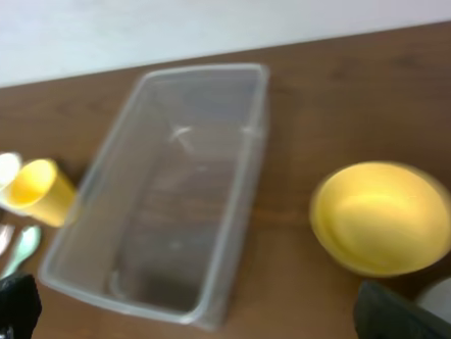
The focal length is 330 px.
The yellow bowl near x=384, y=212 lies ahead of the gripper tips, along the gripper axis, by 24.0 cm.
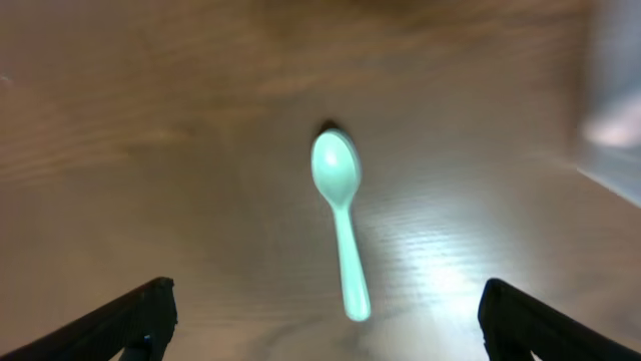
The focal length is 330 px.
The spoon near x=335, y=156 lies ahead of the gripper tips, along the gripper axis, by 14.8 cm.
